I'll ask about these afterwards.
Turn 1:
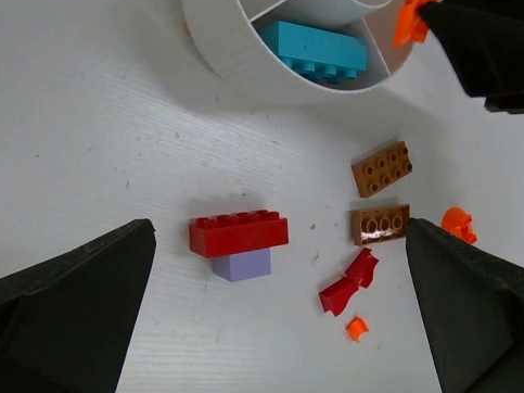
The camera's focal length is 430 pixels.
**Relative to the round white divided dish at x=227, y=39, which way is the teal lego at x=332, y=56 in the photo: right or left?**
Right.

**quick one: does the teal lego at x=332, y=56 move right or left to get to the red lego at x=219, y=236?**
Left.

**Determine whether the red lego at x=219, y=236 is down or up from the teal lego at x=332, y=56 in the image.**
Down.

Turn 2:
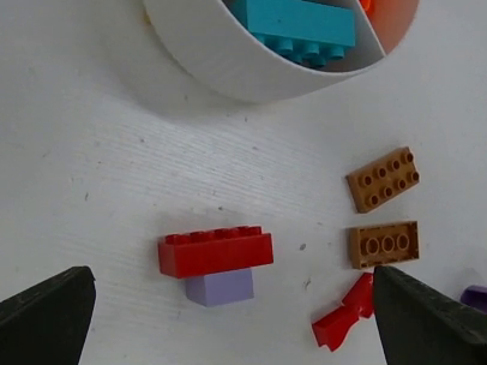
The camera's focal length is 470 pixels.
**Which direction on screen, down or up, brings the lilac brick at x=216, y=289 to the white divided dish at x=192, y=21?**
Up.

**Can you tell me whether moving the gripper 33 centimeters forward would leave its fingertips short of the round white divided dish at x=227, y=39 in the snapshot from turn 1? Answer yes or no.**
No.

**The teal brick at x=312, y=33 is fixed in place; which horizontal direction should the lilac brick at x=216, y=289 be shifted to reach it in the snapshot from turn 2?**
Right.

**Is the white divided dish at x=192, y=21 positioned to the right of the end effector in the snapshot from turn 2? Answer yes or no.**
No.

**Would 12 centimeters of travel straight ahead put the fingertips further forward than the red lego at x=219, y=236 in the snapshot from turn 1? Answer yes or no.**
Yes.

